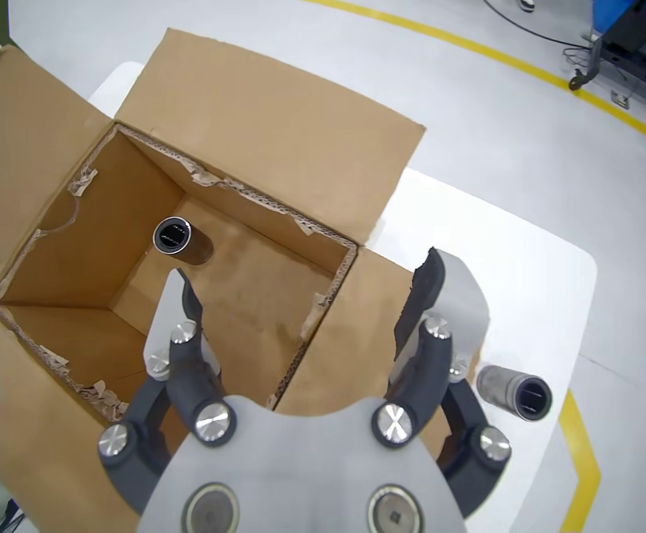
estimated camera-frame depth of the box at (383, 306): 19 centimeters.
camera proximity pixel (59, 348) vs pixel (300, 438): Pixel (300, 438).
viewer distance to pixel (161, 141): 24 centimeters.
